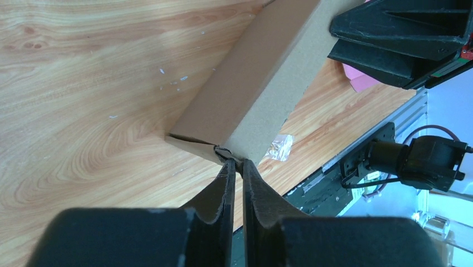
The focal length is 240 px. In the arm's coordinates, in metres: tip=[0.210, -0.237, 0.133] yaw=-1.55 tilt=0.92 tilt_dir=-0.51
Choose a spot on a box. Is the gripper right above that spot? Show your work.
Box: at (233, 117)
Going straight down, the gripper lands at: (205, 151)
Gap right in the picture ≈ 0.009 m
Gap up in the picture ≈ 0.028 m
Picture right, in the arm's axes = (cos(yaw), sin(yaw)) = (cos(-1.55), sin(-1.55)) = (0.021, -1.000)
Picture up, in the arm's axes = (-sin(yaw), cos(yaw)) = (1.000, 0.021)
Move = gap right × picture right + gap up × picture up = 0.009 × (0.021, -1.000) + 0.028 × (1.000, 0.021) = (0.028, -0.008) m
Target = tip + move = (0.210, -0.237) + (0.028, -0.008) = (0.238, -0.245) m
Distance to move = √(0.028² + (-0.008)²) = 0.029 m
Lined up (within 0.02 m)? 0.029 ≥ 0.02, so no
